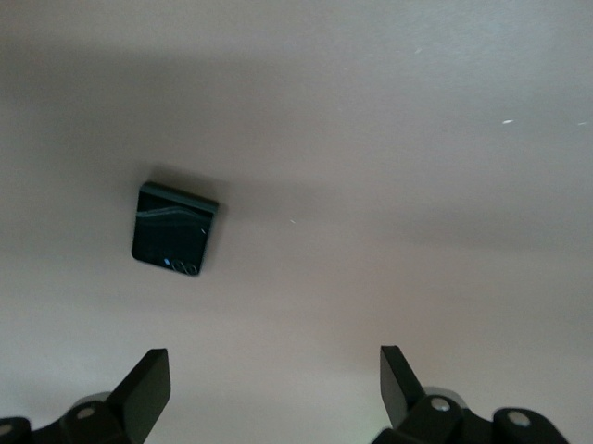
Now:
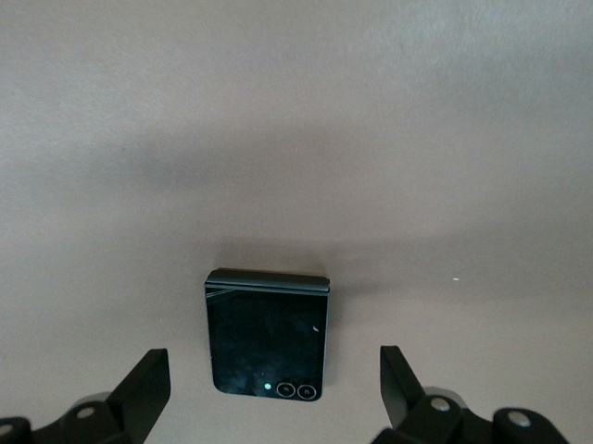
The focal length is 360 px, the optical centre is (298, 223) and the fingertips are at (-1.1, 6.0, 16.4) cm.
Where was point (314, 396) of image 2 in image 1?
[195, 273]
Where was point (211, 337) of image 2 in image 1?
[137, 223]
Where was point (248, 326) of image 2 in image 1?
[162, 221]
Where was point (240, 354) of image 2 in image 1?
[153, 237]
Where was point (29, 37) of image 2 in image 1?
out of view
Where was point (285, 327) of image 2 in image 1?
[185, 226]
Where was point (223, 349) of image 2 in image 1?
[143, 231]
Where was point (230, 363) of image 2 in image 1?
[145, 241]
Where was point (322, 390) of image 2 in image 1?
[200, 271]
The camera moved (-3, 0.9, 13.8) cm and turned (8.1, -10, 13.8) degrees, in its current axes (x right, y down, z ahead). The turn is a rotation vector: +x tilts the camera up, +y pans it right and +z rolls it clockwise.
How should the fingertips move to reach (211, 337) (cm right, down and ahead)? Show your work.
Match in image 1: (137, 223)
Lens distortion: small
Corrected for the turn = (137, 223) rotated by (-8.1, 10, -13.8) degrees = (215, 302)
Disparity in y = 302 − 337 = -35 px
Pixels from centre = 302 − 223 = 79 px
Depth = (focal length × move down − pixels from centre × move ahead) / disparity = (360 × 0.9 − 79 × 13.8) / (-35) = (324 − 1090.2) / (-35) = -766.2 / (-35) = 21.9 cm
Right of the camera = (x − centre x) × depth / focal length = (211 − 298) × 21.9 / 360 = -5.3 cm
Down from the camera = (y − centre y) × depth / focal length = (337 − 223) × 21.9 / 360 = 6.9 cm
Offset = (right, down, depth) − fingertips = (-5.3, 6.9, 21.9) − (-1.1, 6.0, 16.4) = (-4.2, 0.9, 5.5) cm
Is that point where the fingertips would close? no
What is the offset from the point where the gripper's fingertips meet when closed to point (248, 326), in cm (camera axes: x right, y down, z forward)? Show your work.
Match in image 1: (162, 221)
Lens distortion: small
Corrected for the turn = (162, 221) rotated by (-8.1, 10, -13.8) degrees = (237, 295)
Disparity in y = 295 − 326 = -31 px
Pixels from centre = 295 − 223 = 72 px
Depth = (focal length × move down − pixels from centre × move ahead) / disparity = (360 × 0.9 − 72 × 13.8) / (-31) = (324 − 993.6) / (-31) = -669.6 / (-31) = 21.6 cm
Right of the camera = (x − centre x) × depth / focal length = (248 − 298) × 21.6 / 360 = -3.0 cm
Down from the camera = (y − centre y) × depth / focal length = (326 − 223) × 21.6 / 360 = 6.2 cm
Offset = (right, down, depth) − fingertips = (-3.0, 6.2, 21.6) − (-1.1, 6.0, 16.4) = (-1.9, 0.2, 5.2) cm
Is that point where the fingertips would close? no
